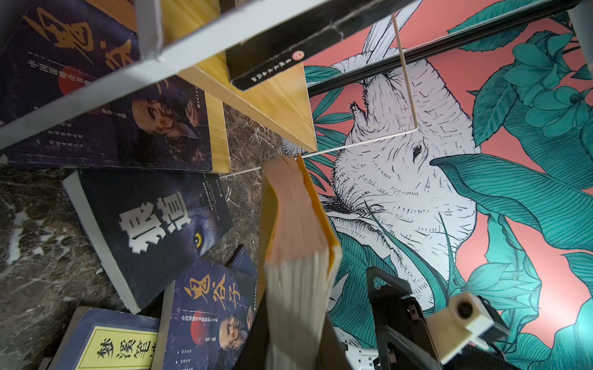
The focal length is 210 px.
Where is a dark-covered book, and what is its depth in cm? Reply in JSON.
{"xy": [155, 217], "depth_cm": 26.4}
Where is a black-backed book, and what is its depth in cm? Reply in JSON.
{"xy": [66, 45], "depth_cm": 18.0}
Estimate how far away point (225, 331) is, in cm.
31.9
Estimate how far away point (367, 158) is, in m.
0.792
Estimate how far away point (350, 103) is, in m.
0.824
